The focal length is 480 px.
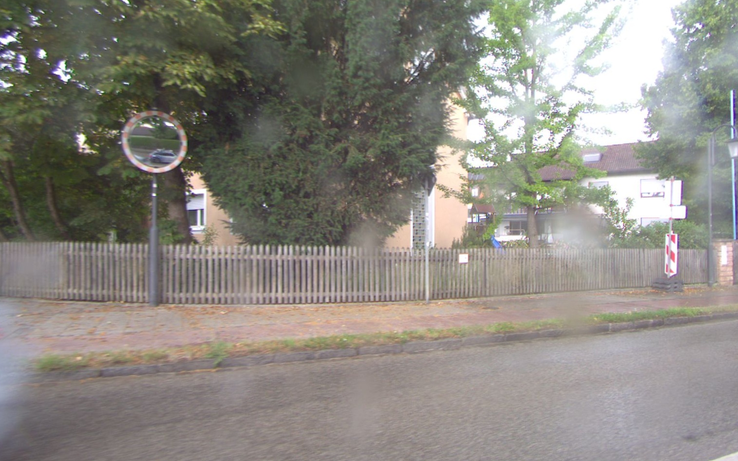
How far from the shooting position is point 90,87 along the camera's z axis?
6548 millimetres

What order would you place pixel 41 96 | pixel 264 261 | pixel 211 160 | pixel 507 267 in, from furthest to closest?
pixel 507 267 > pixel 264 261 > pixel 211 160 > pixel 41 96

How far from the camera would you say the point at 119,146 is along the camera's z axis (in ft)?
24.7

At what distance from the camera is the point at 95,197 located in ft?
31.0

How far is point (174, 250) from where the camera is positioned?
817 cm

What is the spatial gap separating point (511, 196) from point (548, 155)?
74.4 inches

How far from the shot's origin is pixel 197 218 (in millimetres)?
18120

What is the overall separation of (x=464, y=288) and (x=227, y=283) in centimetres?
492

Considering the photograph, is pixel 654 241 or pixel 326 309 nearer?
pixel 326 309

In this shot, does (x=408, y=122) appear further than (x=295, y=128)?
Yes

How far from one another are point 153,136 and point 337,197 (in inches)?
127

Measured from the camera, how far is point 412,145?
876 cm

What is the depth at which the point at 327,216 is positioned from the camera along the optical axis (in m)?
8.79

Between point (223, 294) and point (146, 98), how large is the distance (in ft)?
11.0

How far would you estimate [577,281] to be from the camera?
1169cm

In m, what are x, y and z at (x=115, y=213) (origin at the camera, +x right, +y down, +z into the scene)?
(-6.24, -0.40, 11.79)

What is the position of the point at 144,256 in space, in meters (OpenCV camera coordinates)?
(-3.86, 0.42, 8.23)

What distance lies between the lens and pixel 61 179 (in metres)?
9.45

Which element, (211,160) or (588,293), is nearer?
(211,160)

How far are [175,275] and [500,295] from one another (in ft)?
21.8

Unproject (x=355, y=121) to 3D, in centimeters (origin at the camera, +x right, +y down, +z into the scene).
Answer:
(-30, -226, 1030)

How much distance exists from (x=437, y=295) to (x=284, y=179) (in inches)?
148

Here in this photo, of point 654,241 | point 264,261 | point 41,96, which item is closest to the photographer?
point 41,96
